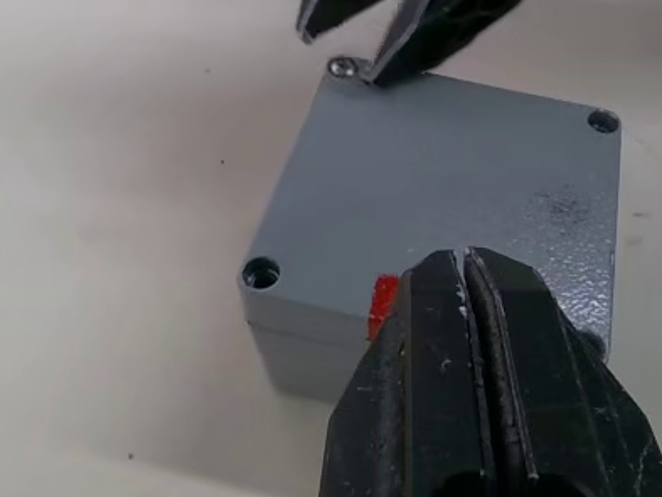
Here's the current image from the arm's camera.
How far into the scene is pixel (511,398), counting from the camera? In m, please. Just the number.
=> 0.063
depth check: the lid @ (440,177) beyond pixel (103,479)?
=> no
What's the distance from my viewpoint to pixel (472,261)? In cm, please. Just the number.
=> 8.4
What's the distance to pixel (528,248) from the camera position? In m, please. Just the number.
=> 0.134
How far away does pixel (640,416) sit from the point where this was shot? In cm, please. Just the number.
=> 6.2
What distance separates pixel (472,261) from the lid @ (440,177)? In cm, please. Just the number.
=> 6.2
